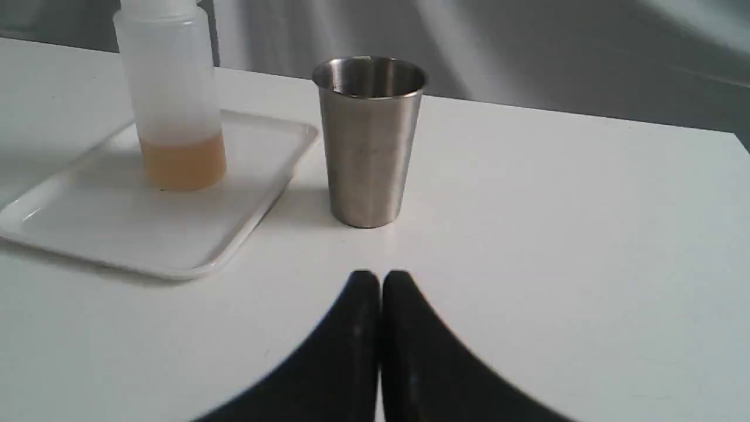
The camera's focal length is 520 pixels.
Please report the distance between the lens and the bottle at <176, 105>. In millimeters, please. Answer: 435 mm
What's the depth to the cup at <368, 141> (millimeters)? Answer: 411 mm
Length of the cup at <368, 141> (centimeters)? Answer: 14.9 cm
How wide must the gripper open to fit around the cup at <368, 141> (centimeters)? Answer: 7.4 cm
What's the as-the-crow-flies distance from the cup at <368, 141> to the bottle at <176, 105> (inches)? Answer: 6.5 in
